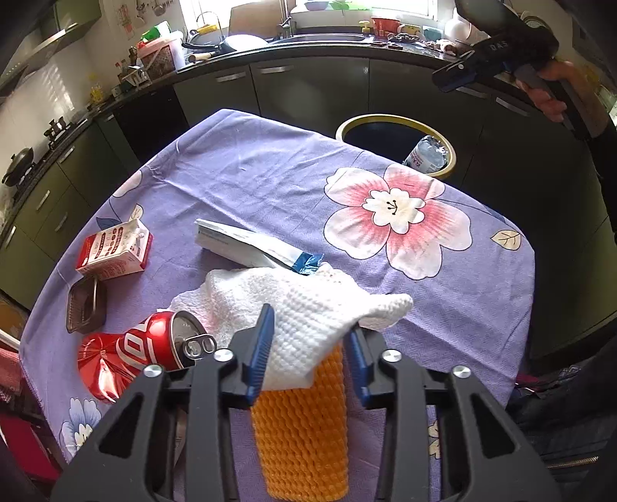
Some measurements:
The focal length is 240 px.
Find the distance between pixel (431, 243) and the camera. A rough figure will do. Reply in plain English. 21 centimetres or so.
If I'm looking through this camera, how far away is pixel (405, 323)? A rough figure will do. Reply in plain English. Its depth is about 17 centimetres.
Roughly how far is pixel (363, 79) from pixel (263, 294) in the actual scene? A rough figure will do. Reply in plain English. About 73 centimetres, straight-line.
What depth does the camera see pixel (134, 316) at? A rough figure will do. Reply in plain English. Roughly 19 centimetres.
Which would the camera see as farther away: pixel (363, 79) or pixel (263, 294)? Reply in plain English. I'd go with pixel (363, 79).
